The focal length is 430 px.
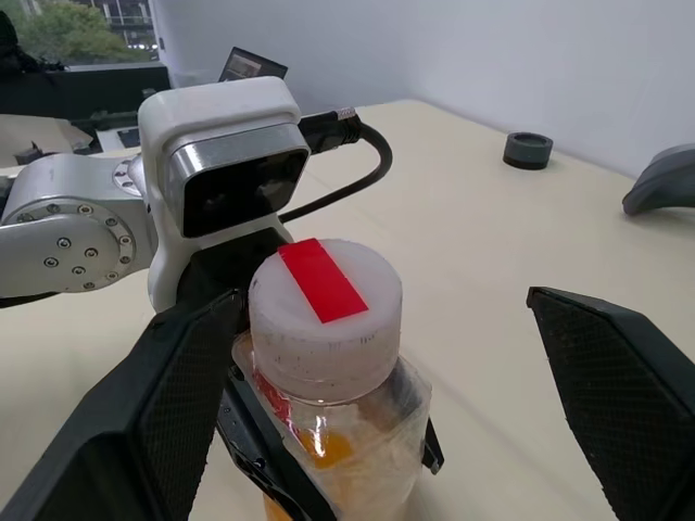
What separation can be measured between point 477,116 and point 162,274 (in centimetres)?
70.9

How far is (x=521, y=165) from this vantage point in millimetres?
592

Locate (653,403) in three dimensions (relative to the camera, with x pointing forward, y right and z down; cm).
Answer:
(6.3, 4.6, 2.1)

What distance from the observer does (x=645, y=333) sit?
0.234 ft

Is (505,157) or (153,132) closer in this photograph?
(153,132)

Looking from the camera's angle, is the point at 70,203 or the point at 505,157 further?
the point at 505,157

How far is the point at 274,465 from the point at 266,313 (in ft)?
0.149

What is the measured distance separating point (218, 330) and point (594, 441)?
0.074 meters

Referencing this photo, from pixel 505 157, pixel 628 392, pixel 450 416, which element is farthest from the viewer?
pixel 505 157

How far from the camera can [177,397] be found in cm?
6.7

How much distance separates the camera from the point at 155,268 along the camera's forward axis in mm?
164

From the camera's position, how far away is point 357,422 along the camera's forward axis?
111mm

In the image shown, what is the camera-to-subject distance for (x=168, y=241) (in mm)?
154

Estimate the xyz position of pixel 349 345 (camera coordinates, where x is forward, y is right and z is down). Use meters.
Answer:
(0.099, 0.001, 0.020)

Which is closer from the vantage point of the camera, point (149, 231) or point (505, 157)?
point (149, 231)

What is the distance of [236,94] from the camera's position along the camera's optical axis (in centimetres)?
12.5

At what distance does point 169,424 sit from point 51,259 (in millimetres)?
158

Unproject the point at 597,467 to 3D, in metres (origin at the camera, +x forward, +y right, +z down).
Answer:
(0.077, 0.046, 0.038)

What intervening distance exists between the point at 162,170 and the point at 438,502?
0.207 m

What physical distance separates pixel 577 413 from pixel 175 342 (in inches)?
3.00

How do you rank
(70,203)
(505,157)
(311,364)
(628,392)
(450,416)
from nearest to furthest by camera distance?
1. (628,392)
2. (311,364)
3. (70,203)
4. (450,416)
5. (505,157)

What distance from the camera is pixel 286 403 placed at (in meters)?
0.113

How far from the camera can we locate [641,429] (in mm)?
66
